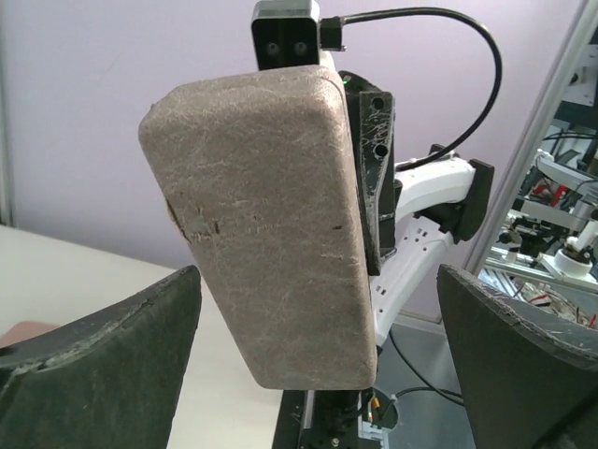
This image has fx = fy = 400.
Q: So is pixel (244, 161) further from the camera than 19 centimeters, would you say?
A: Nope
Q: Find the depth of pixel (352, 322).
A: It's 17 centimeters away.
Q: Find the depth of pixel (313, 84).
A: Roughly 12 centimeters from the viewpoint.
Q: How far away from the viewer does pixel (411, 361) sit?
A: Estimated at 78 centimeters.
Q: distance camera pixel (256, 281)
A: Roughly 16 centimeters.
